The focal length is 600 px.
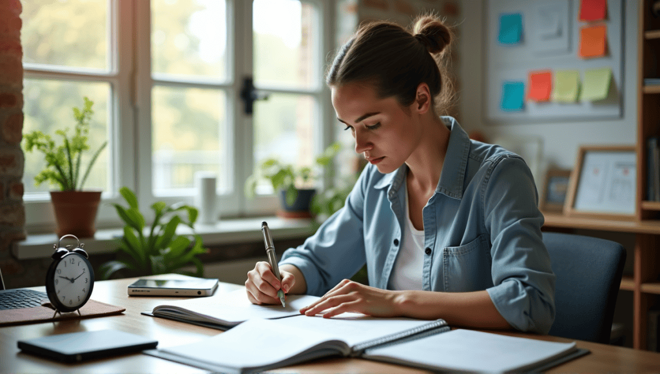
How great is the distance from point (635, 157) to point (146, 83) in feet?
7.29

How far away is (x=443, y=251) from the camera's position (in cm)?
141

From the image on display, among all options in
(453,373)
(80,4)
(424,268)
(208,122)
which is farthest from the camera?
(208,122)

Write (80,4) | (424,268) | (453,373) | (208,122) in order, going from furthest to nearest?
(208,122), (80,4), (424,268), (453,373)

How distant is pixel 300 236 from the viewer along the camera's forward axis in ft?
9.59

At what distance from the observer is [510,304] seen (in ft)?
3.68

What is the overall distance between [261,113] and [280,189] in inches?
16.4

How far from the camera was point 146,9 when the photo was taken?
2.61 m

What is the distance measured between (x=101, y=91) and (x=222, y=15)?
27.8 inches

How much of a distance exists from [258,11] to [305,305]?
2.06 m

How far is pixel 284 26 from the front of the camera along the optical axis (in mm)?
3117

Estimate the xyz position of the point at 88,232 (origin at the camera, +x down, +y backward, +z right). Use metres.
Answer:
(0.17, -2.27, -0.91)

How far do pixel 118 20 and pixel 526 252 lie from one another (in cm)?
203

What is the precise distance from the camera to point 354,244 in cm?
167

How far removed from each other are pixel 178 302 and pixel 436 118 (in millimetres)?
786

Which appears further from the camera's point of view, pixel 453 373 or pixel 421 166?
pixel 421 166

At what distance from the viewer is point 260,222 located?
2838 mm

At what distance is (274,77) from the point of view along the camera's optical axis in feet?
10.3

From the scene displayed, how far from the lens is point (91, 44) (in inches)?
99.3

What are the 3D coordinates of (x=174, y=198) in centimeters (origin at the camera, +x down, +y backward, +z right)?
(5, -275, -71)

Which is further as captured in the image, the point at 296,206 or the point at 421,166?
the point at 296,206

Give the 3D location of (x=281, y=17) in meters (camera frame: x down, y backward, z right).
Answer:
(-0.87, -3.10, -0.25)

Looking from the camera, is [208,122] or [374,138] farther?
[208,122]
